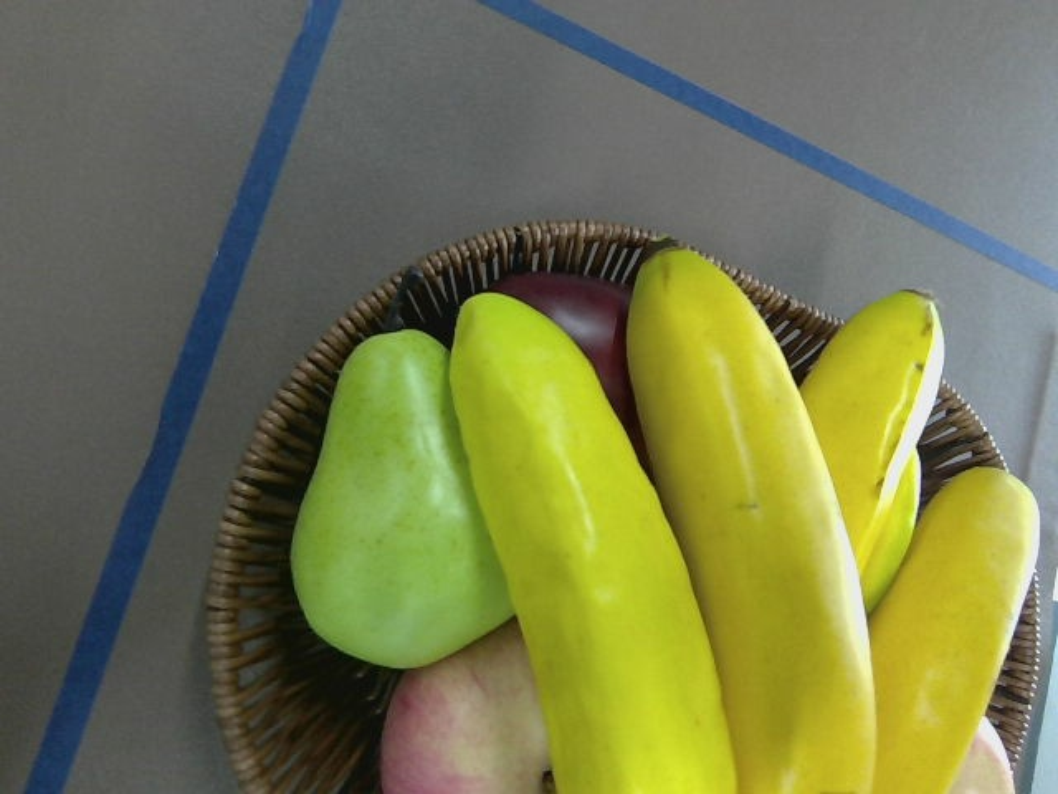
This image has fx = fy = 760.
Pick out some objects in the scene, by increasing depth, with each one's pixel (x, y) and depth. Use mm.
- yellow banana: [602, 594], 166 mm
- yellow banana: [746, 490], 178 mm
- green pear: [394, 563], 190 mm
- red apple: [470, 720], 197 mm
- yellow banana: [944, 627], 217 mm
- yellow banana: [870, 396], 220 mm
- red apple: [590, 311], 225 mm
- brown wicker basket: [295, 712], 225 mm
- yellow banana: [898, 520], 237 mm

